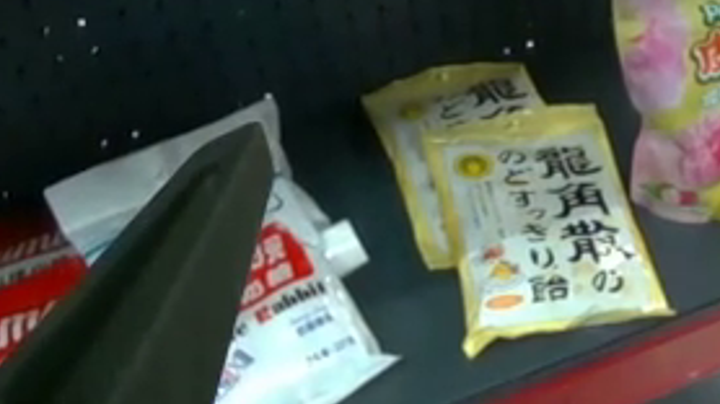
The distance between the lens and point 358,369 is 0.51 metres.
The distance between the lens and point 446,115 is 0.65 metres.
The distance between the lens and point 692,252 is 0.54 metres.
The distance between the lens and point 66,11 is 0.60 metres.
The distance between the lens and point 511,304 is 0.52 metres.
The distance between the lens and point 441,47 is 0.69 metres.
